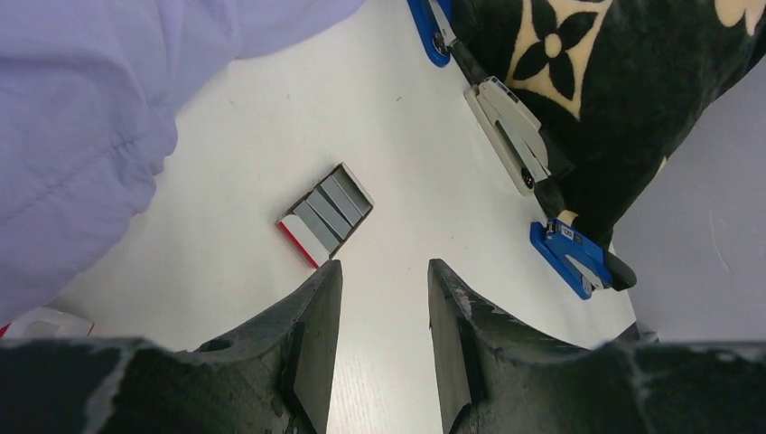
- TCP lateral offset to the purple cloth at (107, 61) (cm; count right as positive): -8.5
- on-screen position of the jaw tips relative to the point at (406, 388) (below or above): above
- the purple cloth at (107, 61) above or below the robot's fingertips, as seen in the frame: above
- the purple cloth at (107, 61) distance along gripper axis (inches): 1.3
